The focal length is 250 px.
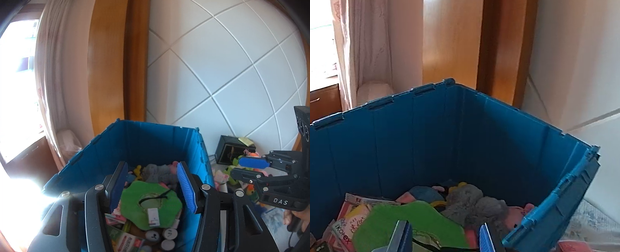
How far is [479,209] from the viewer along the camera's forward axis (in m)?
0.480

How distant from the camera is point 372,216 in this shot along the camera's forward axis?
40.7 cm

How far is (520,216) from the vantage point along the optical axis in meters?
0.509

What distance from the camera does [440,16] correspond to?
2.698 feet

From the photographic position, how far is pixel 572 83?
0.708m

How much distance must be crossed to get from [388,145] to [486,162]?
0.255 m

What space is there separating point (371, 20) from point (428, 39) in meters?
0.646

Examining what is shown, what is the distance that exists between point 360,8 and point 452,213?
122.9 cm

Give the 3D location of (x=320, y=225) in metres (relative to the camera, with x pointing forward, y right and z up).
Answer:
(0.451, -0.325, -0.215)

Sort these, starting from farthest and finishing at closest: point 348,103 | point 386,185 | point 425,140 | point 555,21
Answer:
point 348,103
point 555,21
point 425,140
point 386,185

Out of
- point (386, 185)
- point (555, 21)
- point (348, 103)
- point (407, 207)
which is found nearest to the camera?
point (407, 207)

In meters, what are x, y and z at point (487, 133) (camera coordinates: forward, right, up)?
(0.613, 0.056, -0.018)

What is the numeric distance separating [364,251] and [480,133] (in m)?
0.394

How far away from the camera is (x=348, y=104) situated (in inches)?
52.14

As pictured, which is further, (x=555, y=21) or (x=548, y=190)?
(x=555, y=21)

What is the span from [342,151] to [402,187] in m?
0.209

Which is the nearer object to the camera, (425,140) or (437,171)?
(425,140)

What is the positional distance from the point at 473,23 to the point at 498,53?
4.84 inches

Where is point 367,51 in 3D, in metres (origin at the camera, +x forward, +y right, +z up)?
(1.389, -0.580, 0.478)

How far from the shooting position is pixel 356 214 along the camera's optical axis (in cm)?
41.1

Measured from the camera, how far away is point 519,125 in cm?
54.0

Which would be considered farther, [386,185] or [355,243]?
[386,185]

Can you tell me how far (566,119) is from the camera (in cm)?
76.0
